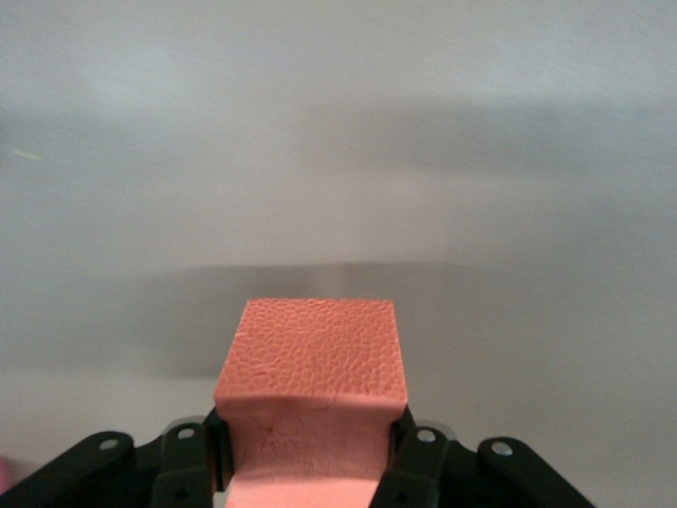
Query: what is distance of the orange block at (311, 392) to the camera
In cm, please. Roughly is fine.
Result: 12 centimetres.
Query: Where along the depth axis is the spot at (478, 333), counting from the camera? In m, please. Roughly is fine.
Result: 0.25 metres.
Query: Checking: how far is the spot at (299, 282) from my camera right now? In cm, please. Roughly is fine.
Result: 23 centimetres.
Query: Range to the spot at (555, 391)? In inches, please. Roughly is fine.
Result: 10 inches.
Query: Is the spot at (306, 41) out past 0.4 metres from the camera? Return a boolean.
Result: False
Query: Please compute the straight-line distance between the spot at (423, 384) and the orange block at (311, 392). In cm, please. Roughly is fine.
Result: 15 centimetres.
